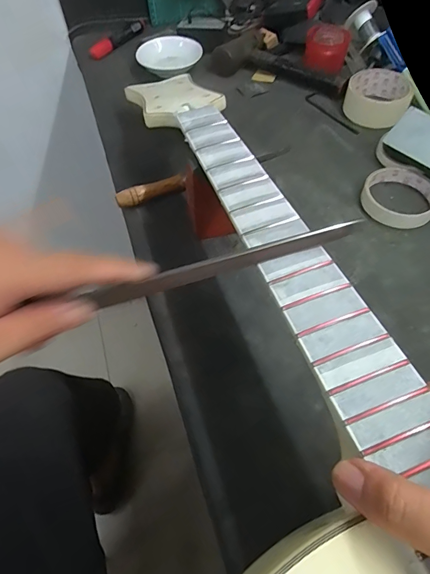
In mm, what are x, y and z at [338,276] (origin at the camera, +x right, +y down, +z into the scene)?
(85, -7, 261)

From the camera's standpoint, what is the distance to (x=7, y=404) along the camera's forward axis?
21.00 inches

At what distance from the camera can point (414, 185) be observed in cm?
46.6

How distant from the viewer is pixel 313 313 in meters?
0.245

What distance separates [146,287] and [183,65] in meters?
0.492

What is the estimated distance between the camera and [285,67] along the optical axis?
0.605 m

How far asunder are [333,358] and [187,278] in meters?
0.107

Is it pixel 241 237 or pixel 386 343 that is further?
pixel 241 237

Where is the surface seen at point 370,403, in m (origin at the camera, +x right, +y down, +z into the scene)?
(0.086, 0.064, 0.210)

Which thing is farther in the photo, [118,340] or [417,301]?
[118,340]

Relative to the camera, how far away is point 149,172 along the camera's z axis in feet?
1.583

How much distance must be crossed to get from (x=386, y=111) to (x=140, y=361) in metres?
0.877

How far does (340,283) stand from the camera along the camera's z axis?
0.258 m

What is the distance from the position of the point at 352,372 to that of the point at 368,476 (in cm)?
5.7

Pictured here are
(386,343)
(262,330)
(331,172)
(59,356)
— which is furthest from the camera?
(59,356)

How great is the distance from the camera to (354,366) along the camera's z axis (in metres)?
0.222

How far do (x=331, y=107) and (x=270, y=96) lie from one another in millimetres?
96

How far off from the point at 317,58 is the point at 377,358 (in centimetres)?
54.7

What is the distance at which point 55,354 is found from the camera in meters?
1.096

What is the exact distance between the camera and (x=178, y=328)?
0.372 meters

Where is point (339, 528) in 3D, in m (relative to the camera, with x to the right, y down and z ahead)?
(0.060, 0.116, 0.184)

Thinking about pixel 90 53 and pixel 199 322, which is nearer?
pixel 199 322

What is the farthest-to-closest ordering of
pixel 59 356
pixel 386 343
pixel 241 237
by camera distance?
pixel 59 356
pixel 241 237
pixel 386 343
